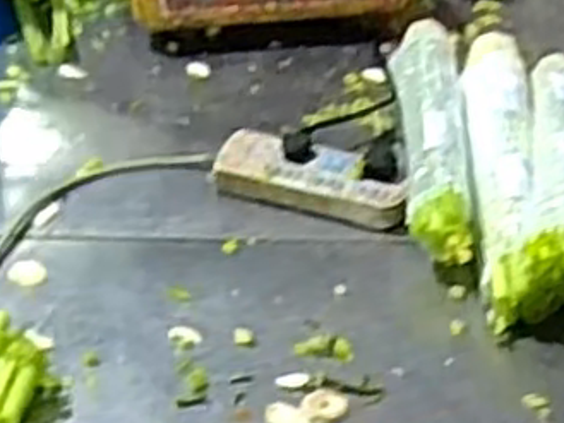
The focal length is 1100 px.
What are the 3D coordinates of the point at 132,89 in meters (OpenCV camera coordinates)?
(-0.160, -0.131, 1.181)

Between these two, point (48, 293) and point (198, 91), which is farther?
point (198, 91)

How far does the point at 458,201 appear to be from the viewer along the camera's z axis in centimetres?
92.4

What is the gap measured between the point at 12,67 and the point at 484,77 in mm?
506

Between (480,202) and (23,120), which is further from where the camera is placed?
(23,120)

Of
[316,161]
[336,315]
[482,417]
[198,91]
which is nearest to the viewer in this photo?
[482,417]

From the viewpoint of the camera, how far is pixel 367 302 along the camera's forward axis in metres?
0.92

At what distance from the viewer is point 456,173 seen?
94.9 cm

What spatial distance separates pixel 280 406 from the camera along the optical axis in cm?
81.8

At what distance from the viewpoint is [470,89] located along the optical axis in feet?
3.63

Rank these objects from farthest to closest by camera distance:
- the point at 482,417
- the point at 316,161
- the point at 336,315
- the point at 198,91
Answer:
the point at 198,91, the point at 316,161, the point at 336,315, the point at 482,417

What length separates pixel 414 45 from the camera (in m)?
1.15

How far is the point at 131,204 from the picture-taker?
1014 millimetres

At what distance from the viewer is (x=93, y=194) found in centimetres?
102.6

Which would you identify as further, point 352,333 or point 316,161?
point 316,161

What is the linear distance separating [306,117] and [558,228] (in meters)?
0.35

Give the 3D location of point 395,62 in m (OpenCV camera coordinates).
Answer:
(0.119, -0.157, 1.160)

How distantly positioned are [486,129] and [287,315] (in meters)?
0.29

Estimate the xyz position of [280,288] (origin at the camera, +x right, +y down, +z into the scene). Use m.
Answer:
(-0.001, 0.065, 0.928)

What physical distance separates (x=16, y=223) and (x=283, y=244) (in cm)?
24.0

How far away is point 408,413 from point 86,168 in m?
0.41

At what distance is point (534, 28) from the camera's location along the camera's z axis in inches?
54.70

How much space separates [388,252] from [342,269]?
5.1 centimetres
